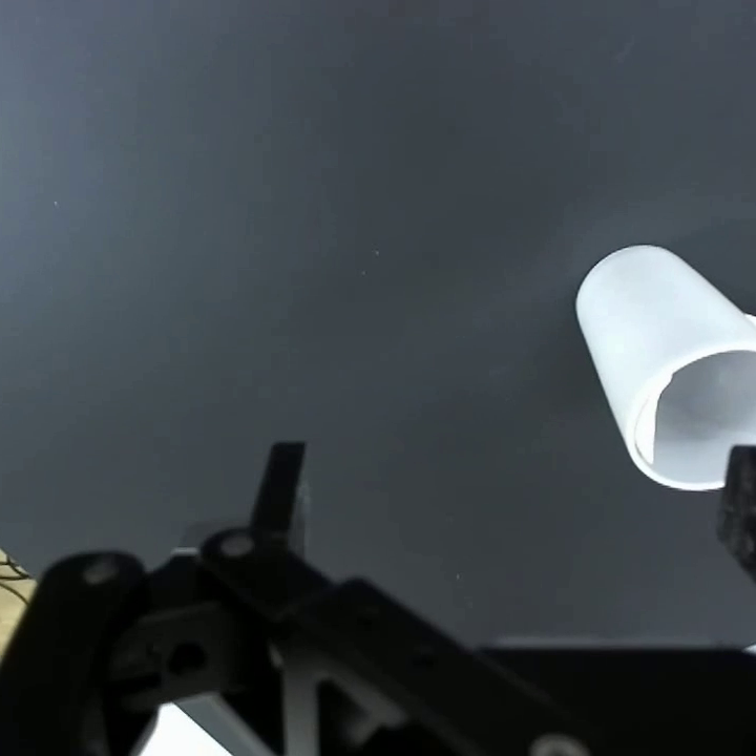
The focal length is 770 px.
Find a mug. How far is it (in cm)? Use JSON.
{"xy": [714, 376], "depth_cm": 43.8}
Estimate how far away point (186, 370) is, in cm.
49.0
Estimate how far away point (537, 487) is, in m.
0.55
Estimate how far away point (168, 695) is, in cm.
11.4
